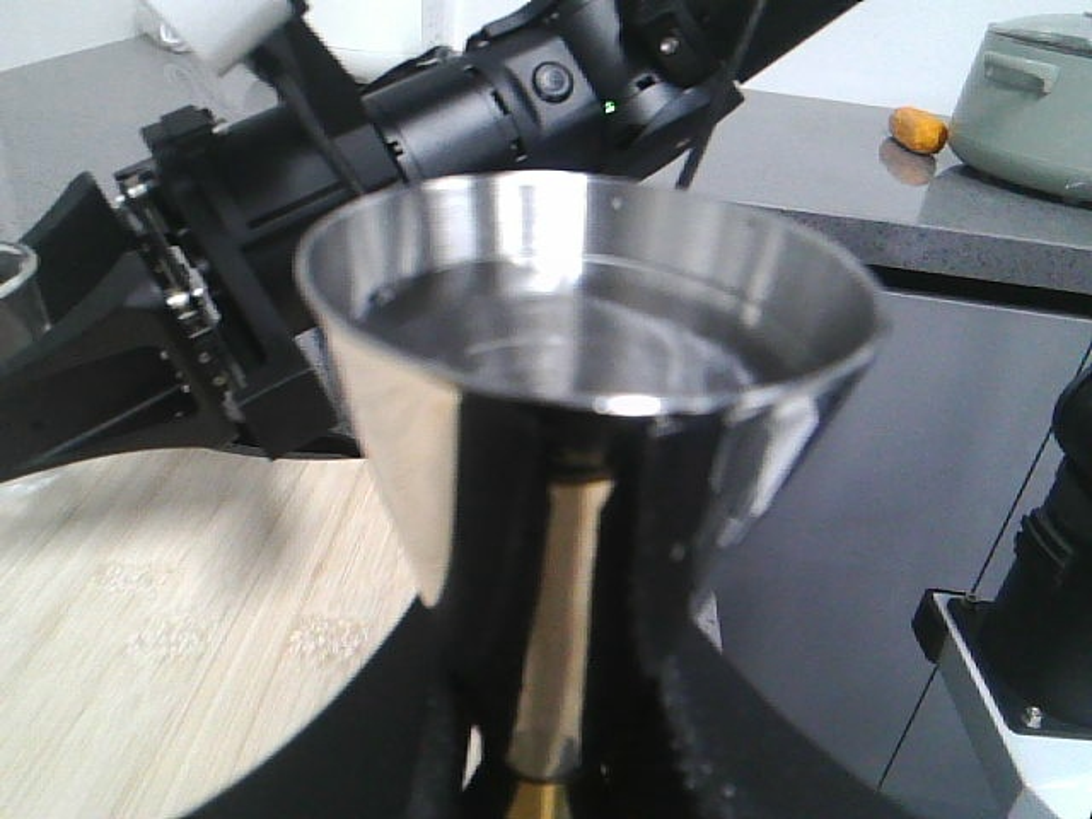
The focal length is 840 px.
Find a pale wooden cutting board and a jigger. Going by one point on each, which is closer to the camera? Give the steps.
Pale wooden cutting board: at (195, 598), depth: about 23.7 cm
Jigger: at (592, 367), depth: about 11.3 cm
Compare the depths: 11.3 < 23.7
Answer: jigger
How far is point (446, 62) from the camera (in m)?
0.27
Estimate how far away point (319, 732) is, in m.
0.06
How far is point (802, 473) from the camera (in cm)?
80.9
